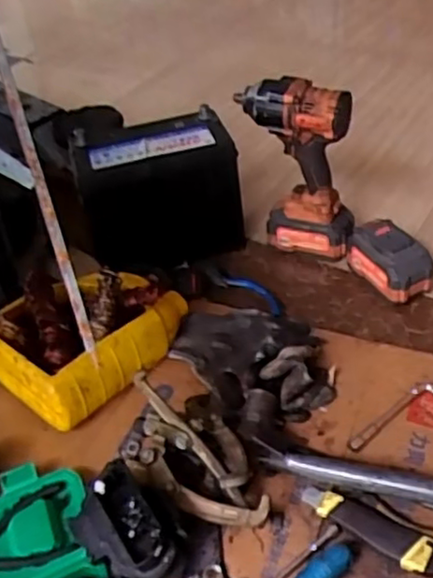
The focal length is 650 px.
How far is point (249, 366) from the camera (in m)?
0.81
